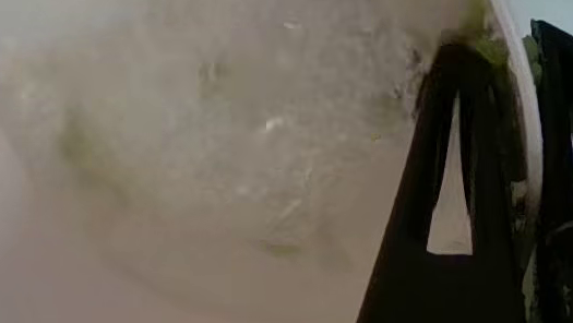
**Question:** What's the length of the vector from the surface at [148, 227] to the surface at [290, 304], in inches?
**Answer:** 2 inches

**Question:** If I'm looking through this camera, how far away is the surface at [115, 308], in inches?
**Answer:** About 8 inches from the camera.

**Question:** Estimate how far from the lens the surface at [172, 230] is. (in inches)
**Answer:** 8 inches, roughly.

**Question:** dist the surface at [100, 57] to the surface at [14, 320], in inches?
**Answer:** Around 3 inches, point to point.

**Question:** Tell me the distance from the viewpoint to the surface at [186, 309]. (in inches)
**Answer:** Roughly 8 inches.

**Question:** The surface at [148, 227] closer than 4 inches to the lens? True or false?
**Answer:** False.

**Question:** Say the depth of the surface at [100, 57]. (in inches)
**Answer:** It's 8 inches away.

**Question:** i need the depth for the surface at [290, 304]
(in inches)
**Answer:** The depth is 8 inches.

